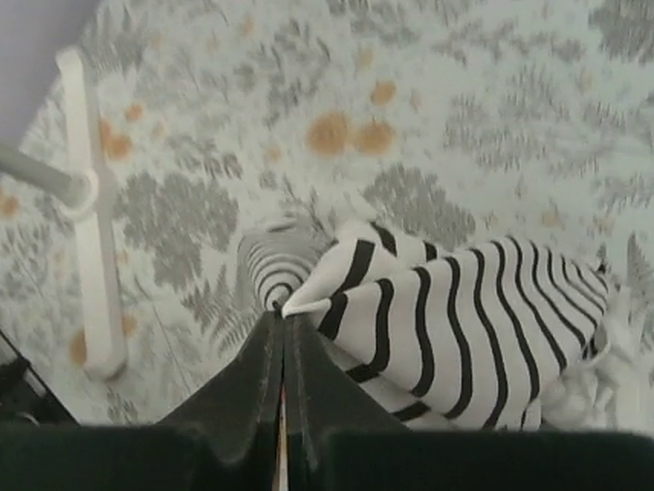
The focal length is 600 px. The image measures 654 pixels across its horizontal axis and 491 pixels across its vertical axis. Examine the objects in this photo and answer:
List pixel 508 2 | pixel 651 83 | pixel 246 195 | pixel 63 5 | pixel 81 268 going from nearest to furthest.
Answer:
pixel 651 83 < pixel 508 2 < pixel 246 195 < pixel 81 268 < pixel 63 5

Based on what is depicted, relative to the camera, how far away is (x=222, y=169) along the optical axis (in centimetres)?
53.5

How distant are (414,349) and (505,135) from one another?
0.949ft

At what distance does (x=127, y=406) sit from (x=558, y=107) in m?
0.418

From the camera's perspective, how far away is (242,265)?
49.6cm

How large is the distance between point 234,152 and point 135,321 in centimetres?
17.8

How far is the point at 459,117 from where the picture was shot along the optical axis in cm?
44.7

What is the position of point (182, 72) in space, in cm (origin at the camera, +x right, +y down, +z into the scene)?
(-14.4, -17.2, 59.1)

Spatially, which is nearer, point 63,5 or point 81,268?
point 81,268

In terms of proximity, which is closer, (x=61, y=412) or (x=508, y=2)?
(x=508, y=2)

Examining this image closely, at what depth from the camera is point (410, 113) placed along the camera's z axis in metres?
0.466

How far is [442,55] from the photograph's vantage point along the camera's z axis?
46.7 cm

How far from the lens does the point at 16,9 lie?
65.5 cm

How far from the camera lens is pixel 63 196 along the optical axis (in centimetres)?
55.9

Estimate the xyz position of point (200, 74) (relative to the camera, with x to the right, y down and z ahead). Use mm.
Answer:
(-123, -166, 578)

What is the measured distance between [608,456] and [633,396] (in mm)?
360

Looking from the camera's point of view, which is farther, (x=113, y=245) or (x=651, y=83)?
(x=113, y=245)

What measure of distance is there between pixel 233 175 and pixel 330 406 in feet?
1.503

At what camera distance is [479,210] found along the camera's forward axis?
1.386ft

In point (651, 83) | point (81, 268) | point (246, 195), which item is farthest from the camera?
point (81, 268)

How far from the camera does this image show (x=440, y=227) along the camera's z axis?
432 millimetres

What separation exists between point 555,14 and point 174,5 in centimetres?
38.3

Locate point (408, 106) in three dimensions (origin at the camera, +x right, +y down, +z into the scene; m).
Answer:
(0.062, -0.107, 0.468)
